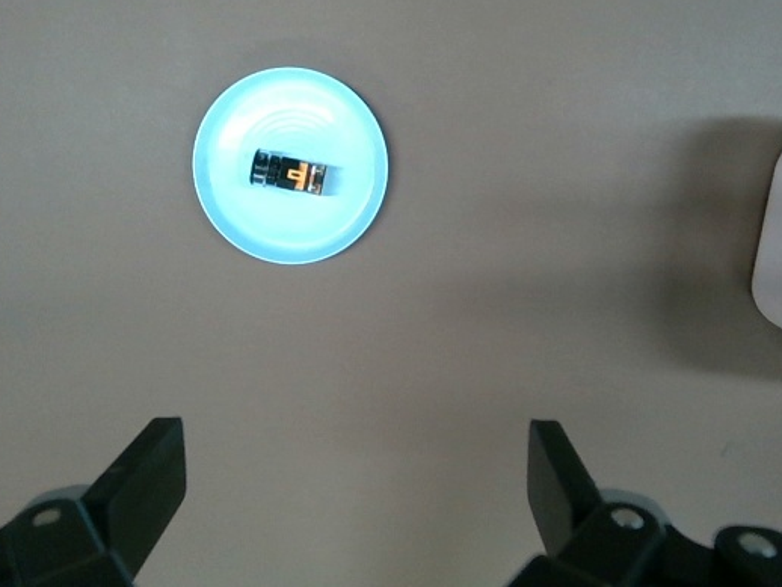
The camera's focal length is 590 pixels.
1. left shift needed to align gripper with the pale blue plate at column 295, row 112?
Yes
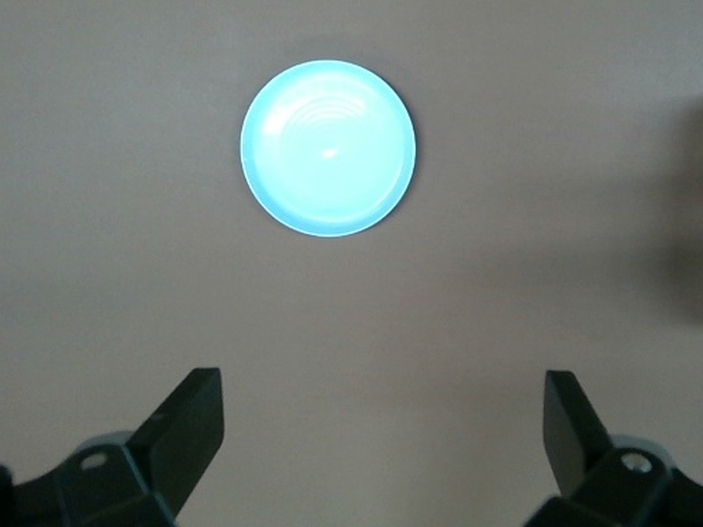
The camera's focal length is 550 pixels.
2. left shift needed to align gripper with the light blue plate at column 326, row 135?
Yes
